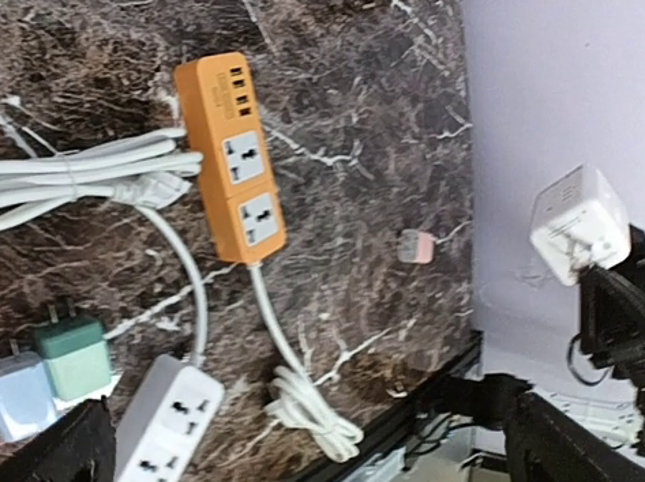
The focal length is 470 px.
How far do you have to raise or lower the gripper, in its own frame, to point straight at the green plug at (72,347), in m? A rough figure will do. Down 0.10 meters.
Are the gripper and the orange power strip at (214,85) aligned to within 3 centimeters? No.
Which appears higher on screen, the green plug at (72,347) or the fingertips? The green plug at (72,347).
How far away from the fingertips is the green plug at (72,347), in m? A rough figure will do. About 0.21 meters.
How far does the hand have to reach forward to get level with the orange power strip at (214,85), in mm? About 262 millimeters.
